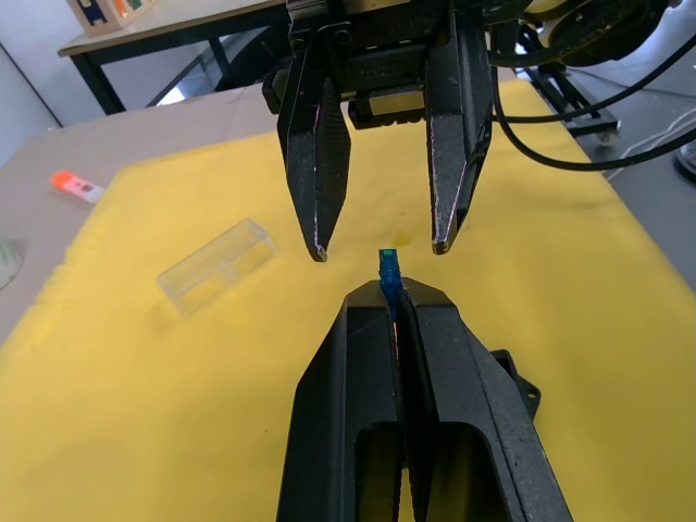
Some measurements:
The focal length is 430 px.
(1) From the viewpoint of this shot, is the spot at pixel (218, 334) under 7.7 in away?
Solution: no
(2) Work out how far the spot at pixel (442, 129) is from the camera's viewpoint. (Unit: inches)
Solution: 4.4 in
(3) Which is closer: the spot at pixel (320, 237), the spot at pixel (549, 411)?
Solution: the spot at pixel (320, 237)
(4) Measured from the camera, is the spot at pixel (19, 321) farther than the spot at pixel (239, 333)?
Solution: yes
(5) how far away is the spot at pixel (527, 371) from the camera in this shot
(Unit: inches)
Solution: 9.2 in
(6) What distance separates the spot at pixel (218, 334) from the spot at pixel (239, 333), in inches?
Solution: 0.7 in
